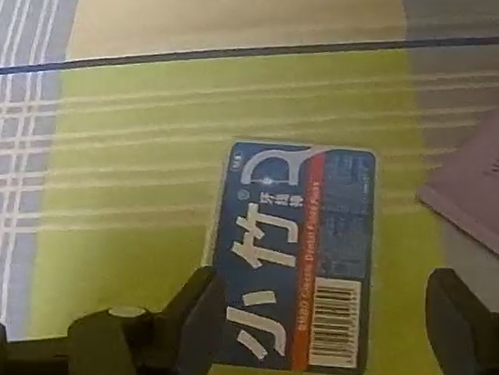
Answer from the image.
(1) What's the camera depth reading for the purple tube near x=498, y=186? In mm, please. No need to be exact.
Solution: 240 millimetres.
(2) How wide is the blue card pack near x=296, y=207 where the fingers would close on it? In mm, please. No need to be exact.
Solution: 48 millimetres.
